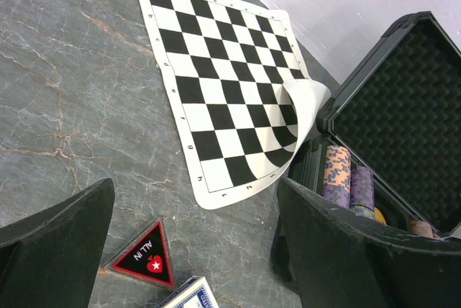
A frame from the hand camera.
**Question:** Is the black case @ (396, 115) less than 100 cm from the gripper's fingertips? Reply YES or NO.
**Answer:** YES

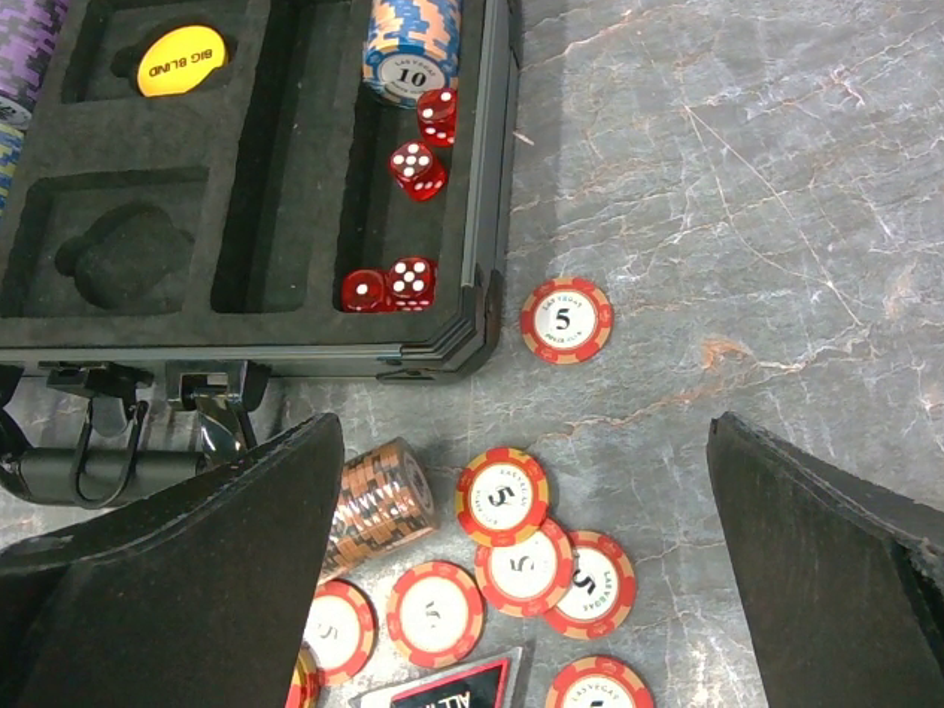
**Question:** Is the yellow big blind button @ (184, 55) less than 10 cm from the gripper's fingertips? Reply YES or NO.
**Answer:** NO

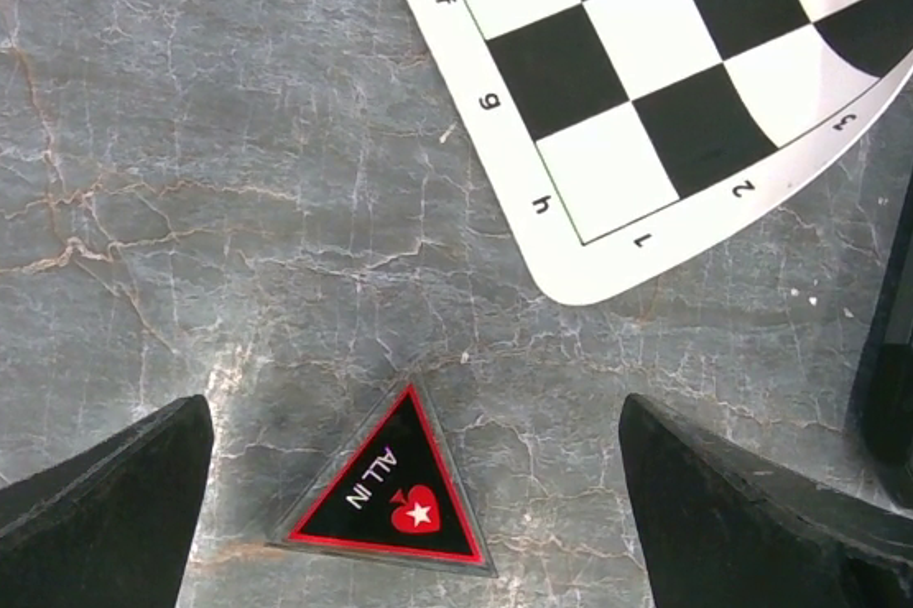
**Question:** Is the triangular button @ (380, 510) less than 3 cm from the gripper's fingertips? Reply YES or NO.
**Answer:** NO

